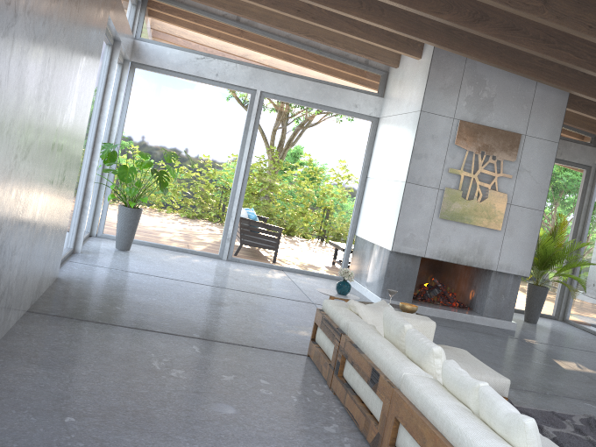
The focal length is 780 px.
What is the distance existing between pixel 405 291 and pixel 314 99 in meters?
3.48

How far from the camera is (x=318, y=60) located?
39.9 feet

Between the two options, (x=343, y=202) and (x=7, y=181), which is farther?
(x=343, y=202)

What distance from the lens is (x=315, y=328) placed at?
6.61m

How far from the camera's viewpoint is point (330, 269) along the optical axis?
12.5 meters

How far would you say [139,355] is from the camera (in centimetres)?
558

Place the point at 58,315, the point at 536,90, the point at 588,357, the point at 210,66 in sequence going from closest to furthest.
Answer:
the point at 58,315, the point at 588,357, the point at 536,90, the point at 210,66

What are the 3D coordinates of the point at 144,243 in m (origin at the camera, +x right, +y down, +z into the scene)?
(-2.34, 0.30, 11.94)

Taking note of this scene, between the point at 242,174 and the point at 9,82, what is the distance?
8061 millimetres

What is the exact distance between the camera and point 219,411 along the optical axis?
15.4ft

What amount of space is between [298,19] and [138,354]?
7.17 meters

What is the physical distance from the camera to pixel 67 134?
657cm

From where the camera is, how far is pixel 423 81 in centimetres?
1038

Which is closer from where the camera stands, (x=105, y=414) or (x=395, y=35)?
(x=105, y=414)

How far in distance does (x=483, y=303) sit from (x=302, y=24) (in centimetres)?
484

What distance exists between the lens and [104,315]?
6650 mm

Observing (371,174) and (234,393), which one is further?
(371,174)

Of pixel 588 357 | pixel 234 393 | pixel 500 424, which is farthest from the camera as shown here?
pixel 588 357

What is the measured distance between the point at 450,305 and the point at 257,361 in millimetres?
5571

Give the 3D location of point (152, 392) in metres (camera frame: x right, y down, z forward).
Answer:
(-0.89, 1.03, 4.80)

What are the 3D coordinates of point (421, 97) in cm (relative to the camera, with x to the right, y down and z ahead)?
(165, -169, 1036)

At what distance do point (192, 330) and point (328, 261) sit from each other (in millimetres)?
5920

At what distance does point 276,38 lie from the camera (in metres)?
12.0
